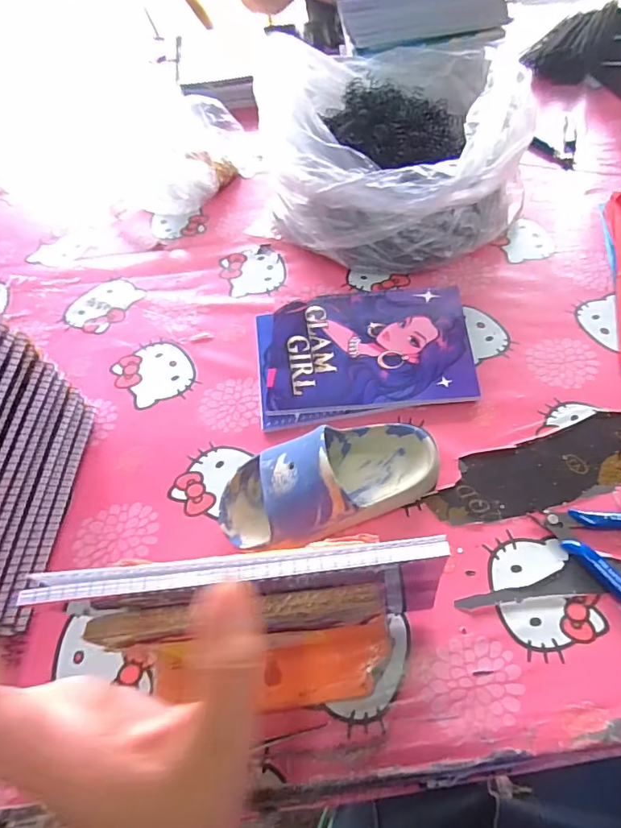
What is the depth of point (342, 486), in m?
0.358
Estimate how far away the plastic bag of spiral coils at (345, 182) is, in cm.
55.4
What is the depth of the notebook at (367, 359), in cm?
48.7
